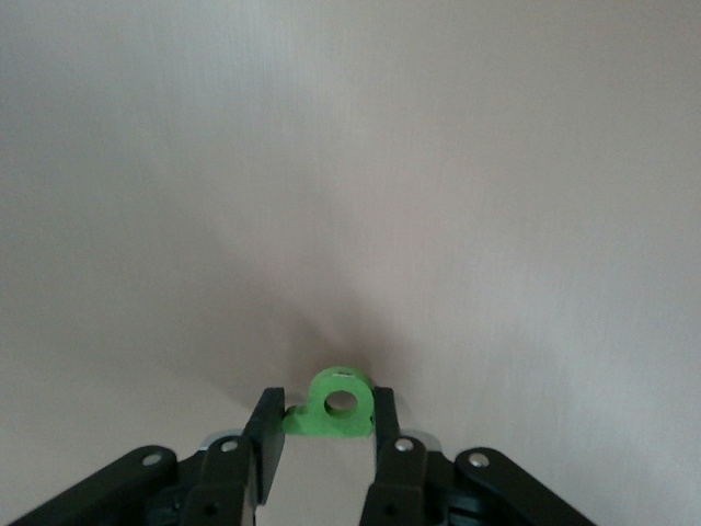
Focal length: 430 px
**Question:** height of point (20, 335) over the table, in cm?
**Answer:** about 0.0 cm

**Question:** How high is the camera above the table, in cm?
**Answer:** about 16.2 cm

